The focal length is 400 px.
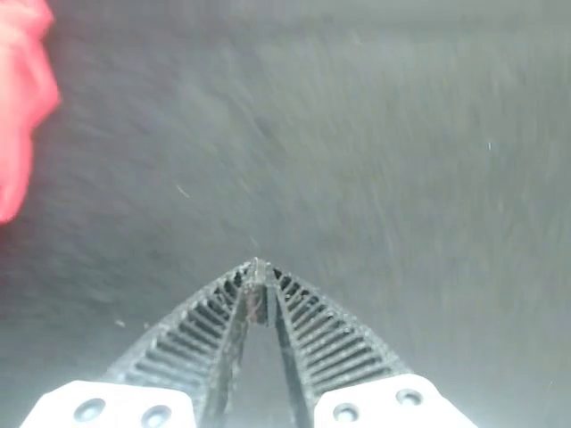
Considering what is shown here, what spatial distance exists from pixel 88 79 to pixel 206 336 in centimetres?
13.6

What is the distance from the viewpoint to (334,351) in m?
0.090

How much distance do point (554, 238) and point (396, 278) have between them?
104 millimetres

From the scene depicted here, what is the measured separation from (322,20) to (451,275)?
149 millimetres

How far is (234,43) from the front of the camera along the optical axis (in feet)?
0.654

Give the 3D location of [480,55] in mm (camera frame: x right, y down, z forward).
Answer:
(118, -90, 240)

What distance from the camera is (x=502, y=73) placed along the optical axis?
0.794 ft

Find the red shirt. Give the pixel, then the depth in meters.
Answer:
[22, 108], 0.165 meters

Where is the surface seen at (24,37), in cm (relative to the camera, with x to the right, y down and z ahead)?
(-10.9, -7.2, 17.2)

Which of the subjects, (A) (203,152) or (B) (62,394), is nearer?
(B) (62,394)

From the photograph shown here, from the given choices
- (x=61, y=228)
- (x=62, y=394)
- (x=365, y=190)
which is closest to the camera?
(x=62, y=394)

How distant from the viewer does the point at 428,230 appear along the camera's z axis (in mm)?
207

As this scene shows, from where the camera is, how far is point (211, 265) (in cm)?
17.3

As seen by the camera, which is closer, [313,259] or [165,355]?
[165,355]

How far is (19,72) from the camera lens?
16.7cm

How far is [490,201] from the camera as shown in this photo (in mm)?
221

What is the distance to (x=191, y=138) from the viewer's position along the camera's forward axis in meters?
0.183

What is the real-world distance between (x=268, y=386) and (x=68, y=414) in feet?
0.357
